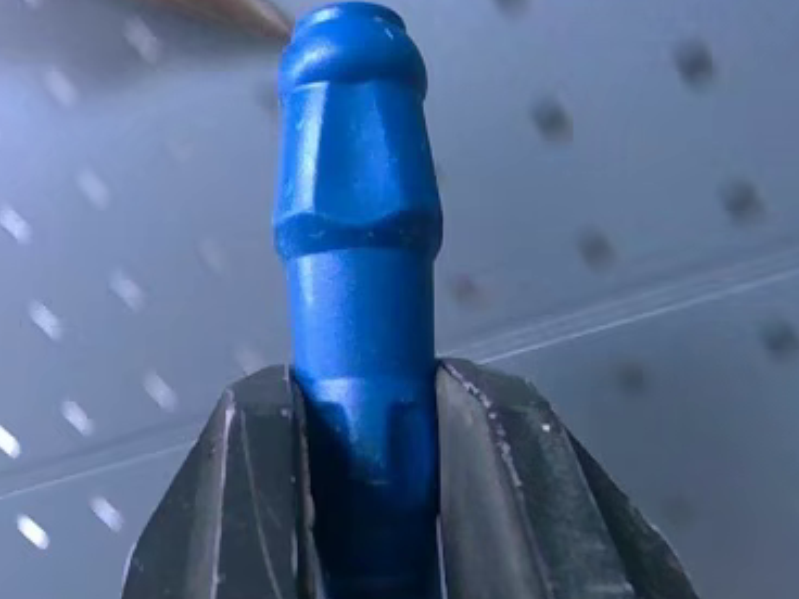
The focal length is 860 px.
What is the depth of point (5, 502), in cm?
21.1
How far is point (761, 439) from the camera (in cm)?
16.3
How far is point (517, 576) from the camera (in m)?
0.067
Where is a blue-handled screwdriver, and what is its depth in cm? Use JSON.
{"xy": [359, 228], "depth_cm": 9.5}
